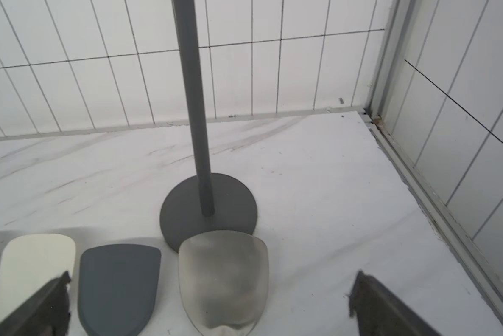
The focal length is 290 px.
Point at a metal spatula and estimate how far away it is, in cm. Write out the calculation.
Location: (222, 257)
Endpoints: (184, 308), (264, 308)
Apparent size = 264 - 184 = 80 px
Actual size ~ 8.6 cm
Distance = focal length * actual size / apparent size = 290 * 8.6 / 80 = 31.2 cm
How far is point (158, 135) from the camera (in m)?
0.561
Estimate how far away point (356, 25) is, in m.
0.500
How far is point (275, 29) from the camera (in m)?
0.504
